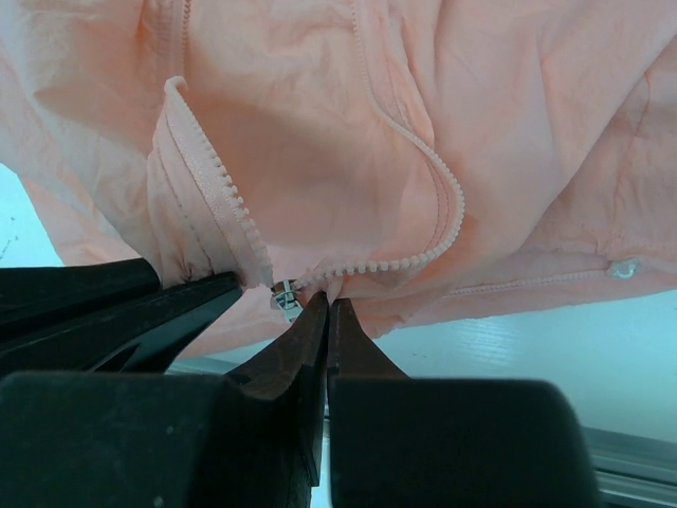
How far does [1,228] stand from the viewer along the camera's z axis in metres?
0.330

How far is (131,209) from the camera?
124mm

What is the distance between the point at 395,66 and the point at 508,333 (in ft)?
0.635

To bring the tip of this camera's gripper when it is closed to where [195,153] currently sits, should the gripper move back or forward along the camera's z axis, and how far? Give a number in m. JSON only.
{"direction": "back", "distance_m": 0.026}

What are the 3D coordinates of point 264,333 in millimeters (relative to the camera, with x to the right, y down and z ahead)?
(-63, 63, 316)

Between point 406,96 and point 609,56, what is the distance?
0.108 meters

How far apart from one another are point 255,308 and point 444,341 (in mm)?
142

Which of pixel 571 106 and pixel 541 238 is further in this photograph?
pixel 541 238

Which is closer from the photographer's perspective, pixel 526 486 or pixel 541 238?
pixel 526 486

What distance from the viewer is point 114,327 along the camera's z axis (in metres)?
0.098

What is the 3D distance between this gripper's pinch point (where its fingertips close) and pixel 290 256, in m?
0.151

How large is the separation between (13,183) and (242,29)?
221 millimetres

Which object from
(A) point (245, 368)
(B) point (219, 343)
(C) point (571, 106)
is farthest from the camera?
(B) point (219, 343)

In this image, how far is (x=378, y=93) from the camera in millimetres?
253

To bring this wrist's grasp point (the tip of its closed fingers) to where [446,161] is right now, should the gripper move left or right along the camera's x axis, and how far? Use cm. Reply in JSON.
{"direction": "right", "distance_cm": 6.5}

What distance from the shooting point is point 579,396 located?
0.293m

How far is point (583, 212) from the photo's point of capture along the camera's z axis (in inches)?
10.22

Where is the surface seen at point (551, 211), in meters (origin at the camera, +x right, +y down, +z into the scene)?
(0.130, -0.025, 0.263)

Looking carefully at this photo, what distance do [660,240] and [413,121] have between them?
169 millimetres

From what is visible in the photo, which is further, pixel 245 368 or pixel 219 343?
pixel 219 343

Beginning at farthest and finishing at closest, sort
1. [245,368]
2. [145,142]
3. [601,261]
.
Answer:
[601,261] > [145,142] > [245,368]

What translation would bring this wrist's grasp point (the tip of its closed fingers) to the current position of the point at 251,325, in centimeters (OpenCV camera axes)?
(-6.8, 3.8, 16.7)

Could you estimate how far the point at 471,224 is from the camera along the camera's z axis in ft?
0.773

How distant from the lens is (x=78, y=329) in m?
0.093

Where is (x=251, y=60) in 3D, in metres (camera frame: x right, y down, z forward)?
(-0.062, -0.121, 0.264)

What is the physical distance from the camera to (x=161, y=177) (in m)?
0.122

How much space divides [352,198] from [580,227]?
0.147m
